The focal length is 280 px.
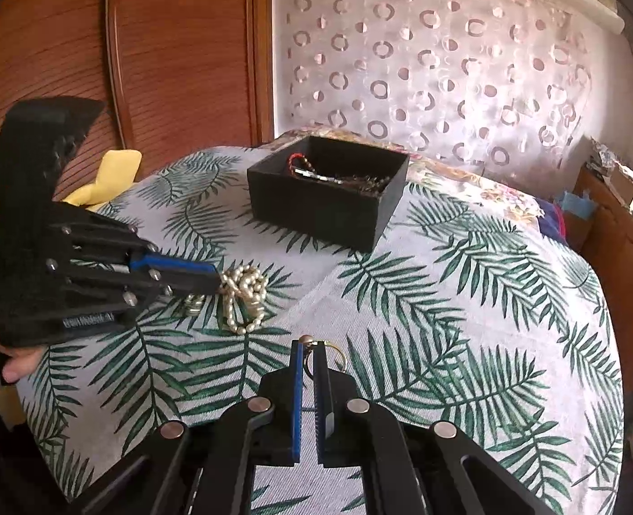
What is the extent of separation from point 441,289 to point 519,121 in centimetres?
199.2

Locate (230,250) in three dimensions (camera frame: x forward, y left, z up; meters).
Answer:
(0.245, 0.078, 0.007)

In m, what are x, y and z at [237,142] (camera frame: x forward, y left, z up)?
(1.249, 0.382, 0.569)

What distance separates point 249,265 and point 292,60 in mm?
2289

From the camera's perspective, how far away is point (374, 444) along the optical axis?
5.9 centimetres

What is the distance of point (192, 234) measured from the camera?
0.27 metres

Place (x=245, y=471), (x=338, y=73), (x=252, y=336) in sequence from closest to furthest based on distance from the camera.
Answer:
(x=245, y=471), (x=252, y=336), (x=338, y=73)

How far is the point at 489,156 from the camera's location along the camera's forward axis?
163.3cm

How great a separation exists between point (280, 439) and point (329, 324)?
0.12 meters

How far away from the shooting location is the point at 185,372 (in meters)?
0.15

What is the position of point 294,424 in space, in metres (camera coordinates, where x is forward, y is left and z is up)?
(0.071, 0.006, -0.049)

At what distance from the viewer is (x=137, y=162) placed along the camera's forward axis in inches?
22.65

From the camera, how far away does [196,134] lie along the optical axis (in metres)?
1.01

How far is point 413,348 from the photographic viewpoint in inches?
6.70

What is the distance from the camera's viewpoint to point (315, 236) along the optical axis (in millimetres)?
257

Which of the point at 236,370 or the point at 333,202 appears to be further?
the point at 333,202

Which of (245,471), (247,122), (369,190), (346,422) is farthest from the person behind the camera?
(247,122)

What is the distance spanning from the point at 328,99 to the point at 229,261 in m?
2.15

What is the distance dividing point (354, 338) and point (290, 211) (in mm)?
130

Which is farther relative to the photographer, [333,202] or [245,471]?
[333,202]

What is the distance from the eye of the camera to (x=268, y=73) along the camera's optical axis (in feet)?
6.18

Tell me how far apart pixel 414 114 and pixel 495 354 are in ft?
6.60

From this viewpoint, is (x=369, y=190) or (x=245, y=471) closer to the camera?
(x=245, y=471)
